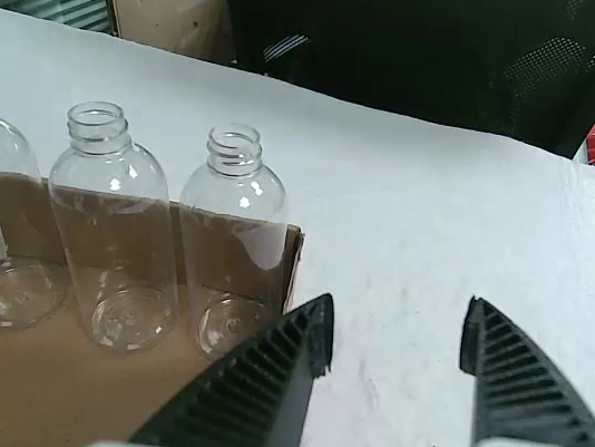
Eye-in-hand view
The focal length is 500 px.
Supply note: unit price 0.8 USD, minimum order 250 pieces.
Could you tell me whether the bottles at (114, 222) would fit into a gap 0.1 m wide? yes
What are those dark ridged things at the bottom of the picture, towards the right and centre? They are the two jaws of the gripper that the camera is mounted with.
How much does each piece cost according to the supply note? Each piece costs 0.8 USD.
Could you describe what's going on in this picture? Three clear, empty bottles without caps stand in a shallow brown cardboard box on a white surface, with the leftmost one partly cut off. The dark ridged jaws of a gripper reach in from the bottom of the view. Behind the white surface there are dark objects, including a black one with a perforated patch.
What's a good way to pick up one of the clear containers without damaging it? Grip it gently around the body and lift it straight up, since squeezing hard could crush or crack it and it could knock its neighbours.
